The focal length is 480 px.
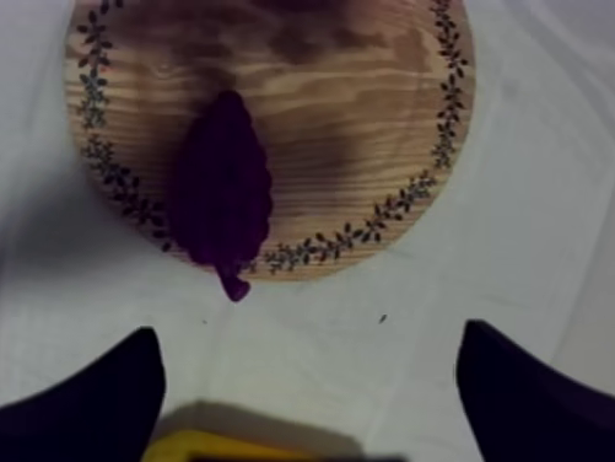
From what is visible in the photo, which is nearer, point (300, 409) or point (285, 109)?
point (285, 109)

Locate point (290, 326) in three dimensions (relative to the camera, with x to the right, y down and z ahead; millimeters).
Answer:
(-13, 73, 363)

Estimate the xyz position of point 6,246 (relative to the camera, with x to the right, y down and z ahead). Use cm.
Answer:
(-20.7, 1.0, 28.1)

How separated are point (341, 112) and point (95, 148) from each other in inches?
6.72

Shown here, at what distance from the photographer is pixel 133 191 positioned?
0.963 ft

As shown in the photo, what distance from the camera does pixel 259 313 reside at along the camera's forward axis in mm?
352

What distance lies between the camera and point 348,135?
337mm

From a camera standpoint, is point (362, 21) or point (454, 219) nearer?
point (362, 21)

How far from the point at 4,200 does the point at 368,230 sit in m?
0.262

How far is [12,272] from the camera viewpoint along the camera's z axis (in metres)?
0.287

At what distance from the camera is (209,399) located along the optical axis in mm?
358

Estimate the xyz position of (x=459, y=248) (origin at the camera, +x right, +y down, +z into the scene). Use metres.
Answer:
(0.130, 0.015, 0.393)

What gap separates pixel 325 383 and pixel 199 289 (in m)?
0.137

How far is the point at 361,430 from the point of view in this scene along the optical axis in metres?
0.414

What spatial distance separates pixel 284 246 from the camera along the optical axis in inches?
13.16

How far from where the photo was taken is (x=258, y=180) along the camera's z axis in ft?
0.921

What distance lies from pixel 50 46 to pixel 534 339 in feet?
1.666

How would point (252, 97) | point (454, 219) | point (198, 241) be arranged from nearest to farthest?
point (198, 241), point (252, 97), point (454, 219)

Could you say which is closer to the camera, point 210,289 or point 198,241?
point 198,241

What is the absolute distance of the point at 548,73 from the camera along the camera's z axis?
0.376 meters

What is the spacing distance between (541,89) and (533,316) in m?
0.227

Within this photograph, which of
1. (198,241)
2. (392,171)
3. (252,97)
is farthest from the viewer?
(392,171)

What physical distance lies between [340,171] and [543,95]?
0.207m
